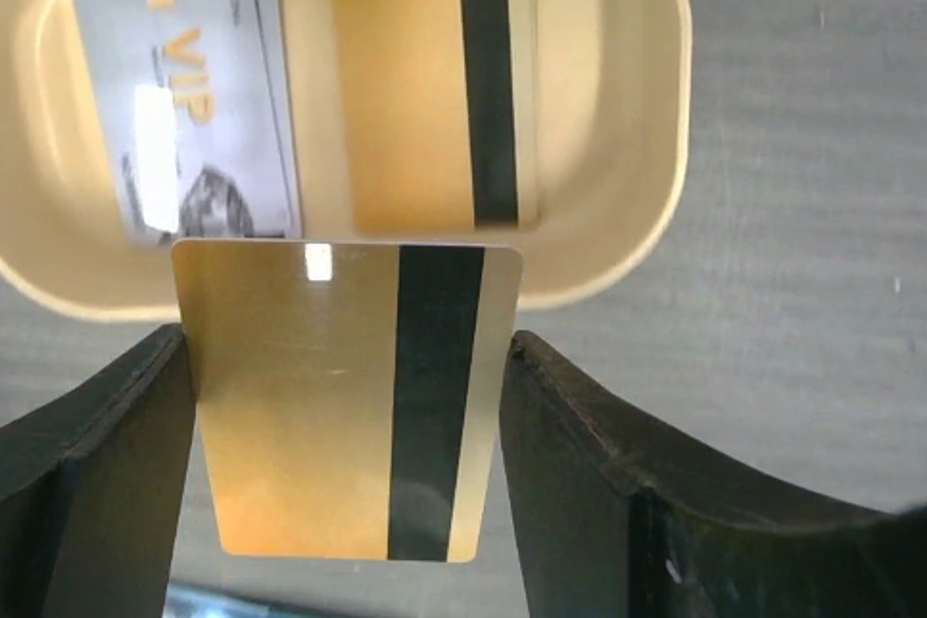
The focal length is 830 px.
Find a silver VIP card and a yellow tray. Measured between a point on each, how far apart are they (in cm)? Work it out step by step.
Silver VIP card: at (192, 121), depth ≈ 24.6 cm
Yellow tray: at (12, 89), depth ≈ 24.4 cm
Difference across the image ≈ 5.4 cm
Depth difference = 24.6 − 24.4 = 0.2 cm
Distance = √(difference across the image² + depth difference²) = √(5.4² + 0.2²) = 5.4 cm
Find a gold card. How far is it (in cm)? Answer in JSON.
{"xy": [350, 334], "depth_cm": 14.2}
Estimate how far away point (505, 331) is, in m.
0.141
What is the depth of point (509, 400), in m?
0.135
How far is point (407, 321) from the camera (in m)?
0.140
